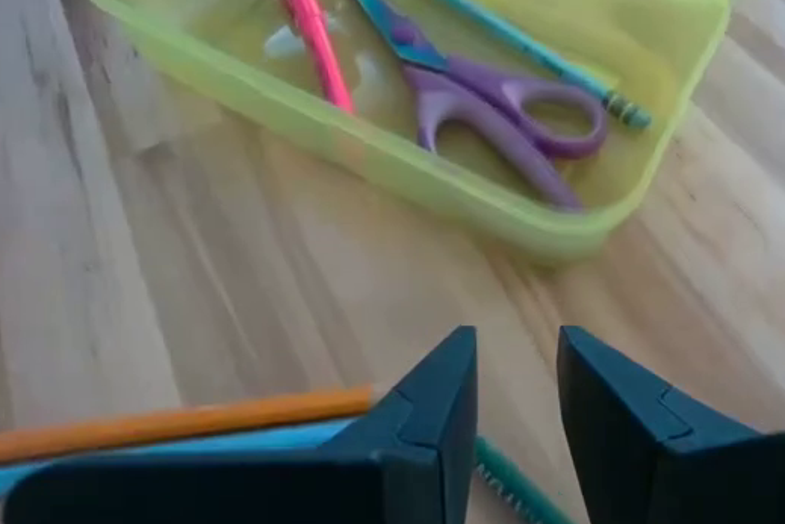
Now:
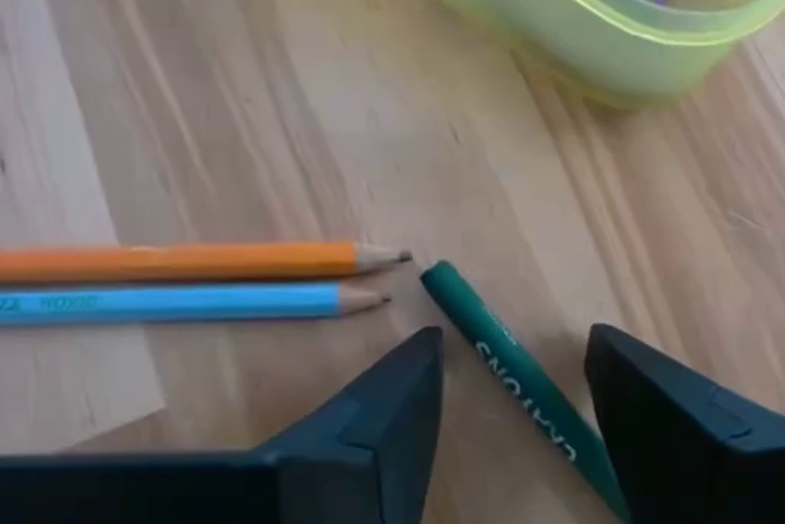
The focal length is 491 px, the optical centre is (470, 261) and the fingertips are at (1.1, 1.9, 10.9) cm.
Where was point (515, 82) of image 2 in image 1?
[475, 256]
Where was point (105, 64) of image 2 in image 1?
[172, 271]
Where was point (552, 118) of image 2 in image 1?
[506, 278]
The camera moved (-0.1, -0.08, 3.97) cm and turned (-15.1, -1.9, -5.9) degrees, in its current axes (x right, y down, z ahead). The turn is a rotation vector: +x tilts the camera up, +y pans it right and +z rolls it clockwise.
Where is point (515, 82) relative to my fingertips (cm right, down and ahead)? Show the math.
Same point in image 1: (475, 256)
Lens distortion: small
With the camera's turn undone = (475, 256) rotated by (15.1, 1.9, 5.9) degrees = (499, 125)
Parallax in y = 125 - 82 = 43 px
Pixels from centre = 125 - 261 = -136 px
Depth = (focal length * move down - pixels from centre * move ahead) / parallax = (491 * (-0.08) - (-136) * 3.97) / 43 = (-39.28 - (-539.92)) / 43 = 500.64 / 43 = 11.6 cm
Right of the camera = (x - centre x) * depth / focal length = (515 - 470) * 11.6 / 491 = 1.1 cm
Down from the camera = (y - centre y) * depth / focal length = (82 - 261) * 11.6 / 491 = -4.2 cm
Offset = (right, down, depth) - fingertips = (1.1, -4.2, 11.6) - (1.1, 1.9, 10.9) = (0.0, -6.1, 0.7) cm
If I closed now, would that point be between the fingertips? no
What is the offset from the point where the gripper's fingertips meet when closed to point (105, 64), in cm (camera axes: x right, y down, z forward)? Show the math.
Same point in image 1: (172, 271)
Lens distortion: small
With the camera's turn undone = (172, 271) rotated by (15.1, 1.9, 5.9) degrees = (190, 109)
Parallax in x = 190 - 105 = 85 px
Pixels from centre = 190 - 470 = -280 px
Depth = (focal length * move right - pixels from centre * move ahead) / parallax = (491 * (-0.1) - (-280) * 3.97) / 85 = (-49.1 - (-1111.6)) / 85 = 1062.5 / 85 = 12.5 cm
Right of the camera = (x - centre x) * depth / focal length = (105 - 470) * 12.5 / 491 = -9.3 cm
Down from the camera = (y - centre y) * depth / focal length = (64 - 261) * 12.5 / 491 = -5.0 cm
Offset = (right, down, depth) - fingertips = (-9.3, -5.0, 12.5) - (1.1, 1.9, 10.9) = (-10.4, -6.9, 1.6) cm
If I closed now, would that point be between the fingertips? no
